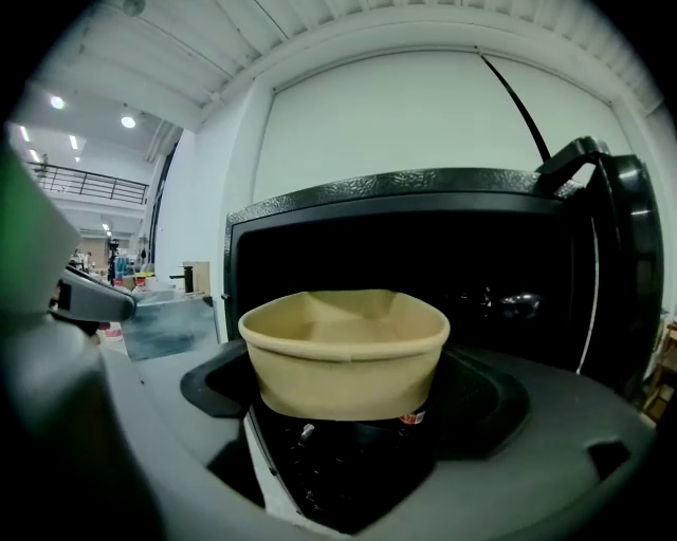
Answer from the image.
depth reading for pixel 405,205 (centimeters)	10.1
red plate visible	no
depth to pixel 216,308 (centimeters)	78.1
